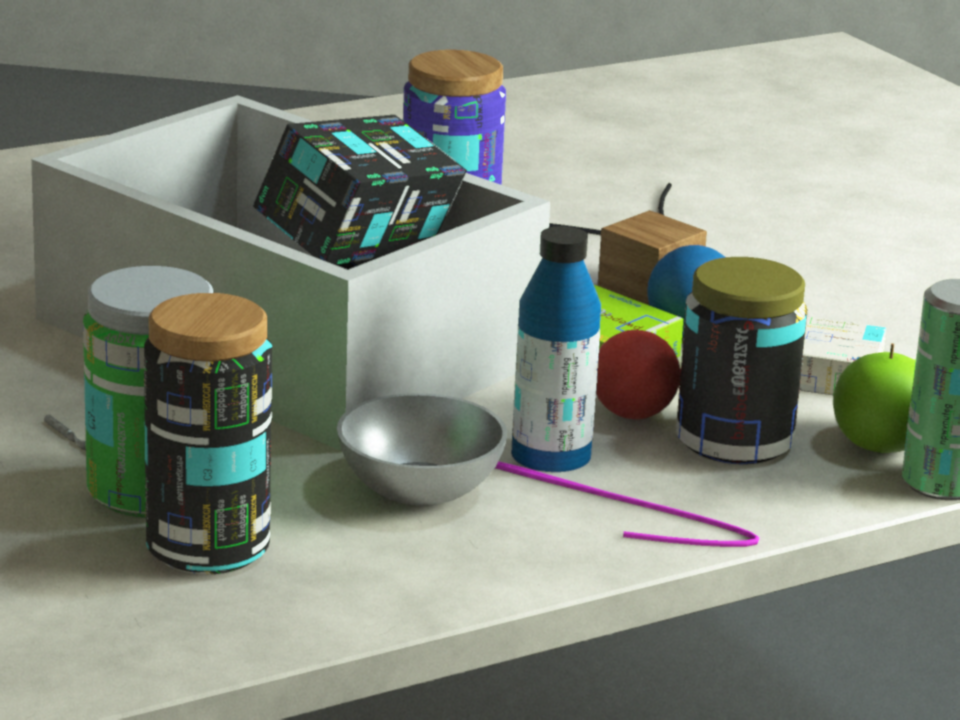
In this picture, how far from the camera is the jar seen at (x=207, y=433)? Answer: From the lens, the jar seen at (x=207, y=433) is about 1.50 metres away.
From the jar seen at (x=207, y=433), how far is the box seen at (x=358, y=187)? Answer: The distance from the jar seen at (x=207, y=433) to the box seen at (x=358, y=187) is 0.27 metres.
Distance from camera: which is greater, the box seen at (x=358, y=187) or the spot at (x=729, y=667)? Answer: Between the box seen at (x=358, y=187) and the spot at (x=729, y=667), the object deeper in the scene is the spot at (x=729, y=667).
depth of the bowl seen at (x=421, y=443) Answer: Measured from the camera, the bowl seen at (x=421, y=443) is 1.68 metres away.
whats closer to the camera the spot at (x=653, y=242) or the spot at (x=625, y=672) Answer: Between the spot at (x=653, y=242) and the spot at (x=625, y=672), the lens is nearest to the spot at (x=653, y=242).
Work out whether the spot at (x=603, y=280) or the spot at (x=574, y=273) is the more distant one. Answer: Seen from the camera, of the spot at (x=603, y=280) and the spot at (x=574, y=273) the further one is the spot at (x=603, y=280).
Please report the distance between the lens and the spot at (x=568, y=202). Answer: From the viewpoint of this photo, the spot at (x=568, y=202) is 2.12 metres away.
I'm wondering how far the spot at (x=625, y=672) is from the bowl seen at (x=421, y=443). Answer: Between the bowl seen at (x=421, y=443) and the spot at (x=625, y=672), the distance is 1.17 metres.
